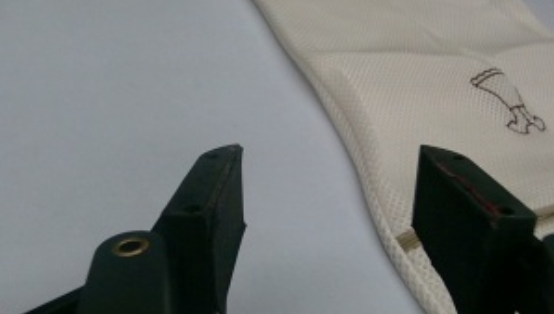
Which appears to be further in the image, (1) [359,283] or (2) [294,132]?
(2) [294,132]

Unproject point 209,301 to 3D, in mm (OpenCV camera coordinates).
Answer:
(-13, 27, 75)

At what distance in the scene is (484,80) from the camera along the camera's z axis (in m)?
0.36

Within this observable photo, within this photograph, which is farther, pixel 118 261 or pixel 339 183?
pixel 339 183

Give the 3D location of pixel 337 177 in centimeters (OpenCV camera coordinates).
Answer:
(4.0, 1.4, 26.7)

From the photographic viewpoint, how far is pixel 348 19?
40.7 centimetres

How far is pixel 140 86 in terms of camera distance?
0.29 m

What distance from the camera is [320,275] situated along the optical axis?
215mm

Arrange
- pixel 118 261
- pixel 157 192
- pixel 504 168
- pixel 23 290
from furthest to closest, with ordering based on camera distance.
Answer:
pixel 504 168 > pixel 157 192 > pixel 23 290 > pixel 118 261

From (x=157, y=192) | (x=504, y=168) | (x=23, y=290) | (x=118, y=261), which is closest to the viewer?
(x=118, y=261)

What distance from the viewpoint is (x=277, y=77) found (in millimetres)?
329

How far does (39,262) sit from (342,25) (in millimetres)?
325

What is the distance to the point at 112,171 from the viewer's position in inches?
9.17

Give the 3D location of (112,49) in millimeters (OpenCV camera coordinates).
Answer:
(-125, -82, 309)

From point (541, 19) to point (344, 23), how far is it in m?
0.34

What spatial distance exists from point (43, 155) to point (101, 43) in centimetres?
11.7

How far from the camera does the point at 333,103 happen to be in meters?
0.30

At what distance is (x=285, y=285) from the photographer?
20.7cm

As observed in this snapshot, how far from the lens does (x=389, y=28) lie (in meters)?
0.41

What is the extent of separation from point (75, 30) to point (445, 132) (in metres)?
0.30

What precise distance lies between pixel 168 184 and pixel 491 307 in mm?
191

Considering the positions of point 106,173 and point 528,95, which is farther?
point 528,95

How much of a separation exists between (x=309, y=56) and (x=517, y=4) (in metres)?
0.36
